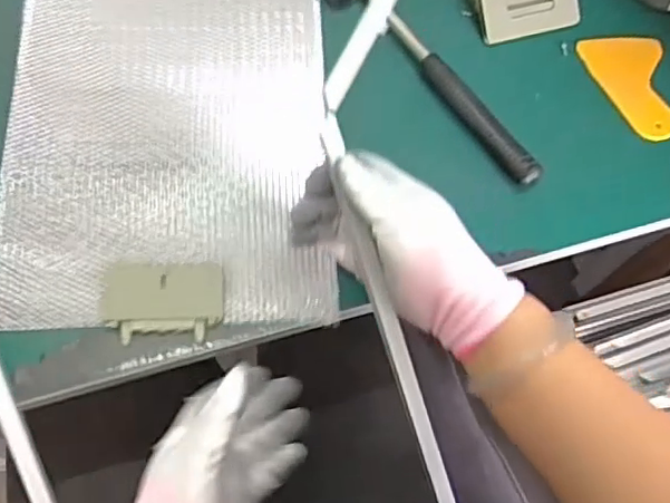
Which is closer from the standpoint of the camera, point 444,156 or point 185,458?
point 185,458

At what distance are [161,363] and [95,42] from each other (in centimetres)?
27.9

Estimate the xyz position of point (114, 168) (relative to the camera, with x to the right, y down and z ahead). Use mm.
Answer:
(-172, -64, 522)

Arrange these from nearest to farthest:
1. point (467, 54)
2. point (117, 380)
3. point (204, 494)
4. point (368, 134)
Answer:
1. point (204, 494)
2. point (117, 380)
3. point (368, 134)
4. point (467, 54)

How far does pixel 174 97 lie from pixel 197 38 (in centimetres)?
6.3

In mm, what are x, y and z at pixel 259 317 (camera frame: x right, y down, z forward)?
(-55, 48, 490)

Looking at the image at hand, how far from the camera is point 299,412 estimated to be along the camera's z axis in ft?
1.58

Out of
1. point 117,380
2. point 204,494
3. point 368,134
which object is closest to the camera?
point 204,494

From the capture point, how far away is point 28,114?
20.79 inches

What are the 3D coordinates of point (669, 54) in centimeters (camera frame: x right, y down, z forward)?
(28.6, -16.9, 62.8)

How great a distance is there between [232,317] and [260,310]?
0.068 ft

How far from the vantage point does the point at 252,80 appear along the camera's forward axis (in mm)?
567

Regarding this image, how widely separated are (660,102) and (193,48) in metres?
0.39

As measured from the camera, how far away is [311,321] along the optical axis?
0.49m

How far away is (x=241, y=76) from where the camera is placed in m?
0.57

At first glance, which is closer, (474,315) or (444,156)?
(474,315)

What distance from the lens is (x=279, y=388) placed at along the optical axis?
480 millimetres

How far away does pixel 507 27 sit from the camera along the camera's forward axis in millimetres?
600

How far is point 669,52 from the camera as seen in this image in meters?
0.63

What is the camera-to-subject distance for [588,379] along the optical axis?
1.343 ft

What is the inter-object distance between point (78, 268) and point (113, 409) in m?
0.18

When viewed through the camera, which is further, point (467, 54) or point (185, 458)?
point (467, 54)

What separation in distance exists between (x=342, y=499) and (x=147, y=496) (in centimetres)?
22.7
